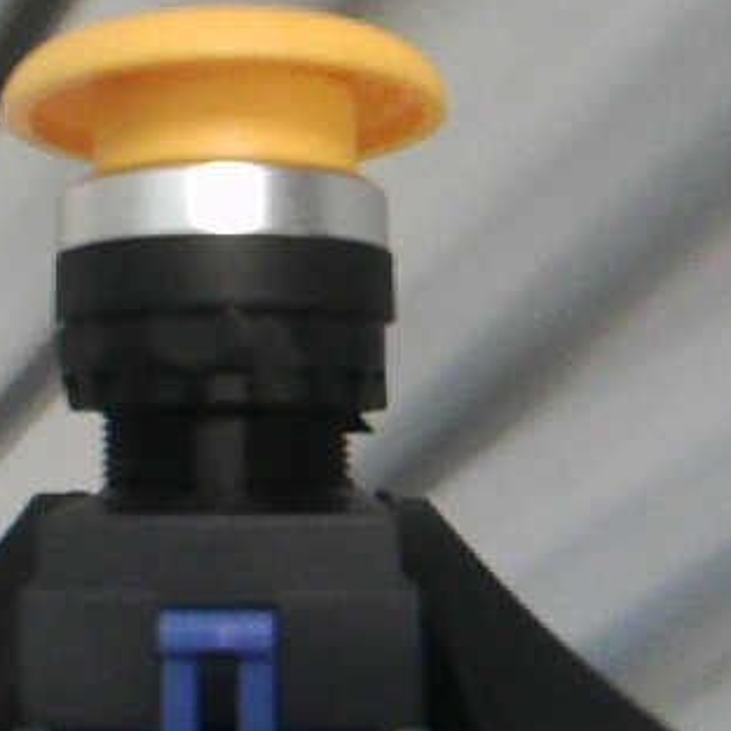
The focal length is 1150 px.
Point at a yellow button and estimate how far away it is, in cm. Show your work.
Position in the image: (298, 87)
Edge pixels: (3, 91), (443, 87)
Size in pixels = √((443 - 3)² + (91 - 87)²) = 440 px
Real size ≈ 4.0 cm
Depth = focal length · real size / size in pixels = 1150 · 4.0 / 440 = 10.5 cm
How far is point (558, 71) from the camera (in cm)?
34.1
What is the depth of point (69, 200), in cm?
10.5
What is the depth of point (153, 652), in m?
0.08
